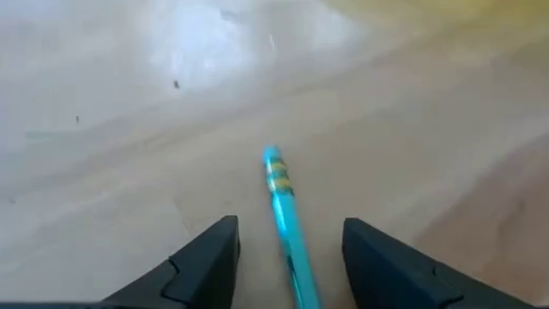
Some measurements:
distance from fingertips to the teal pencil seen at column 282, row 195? My estimate: 0.015 m.
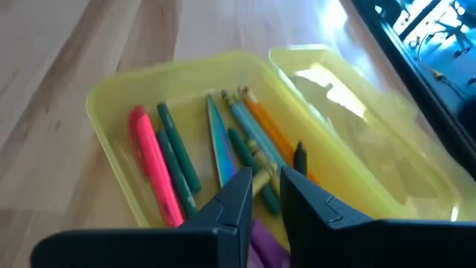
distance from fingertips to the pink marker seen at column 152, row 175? My estimate: 0.080 m.
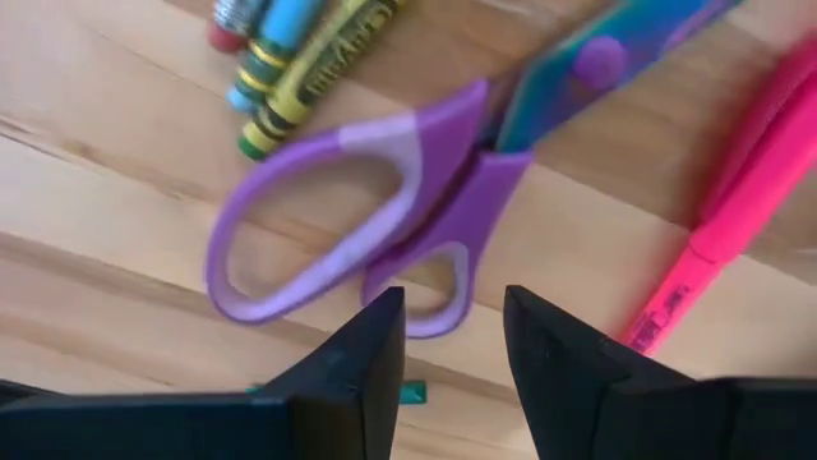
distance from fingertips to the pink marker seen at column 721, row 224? My estimate: 0.073 m.
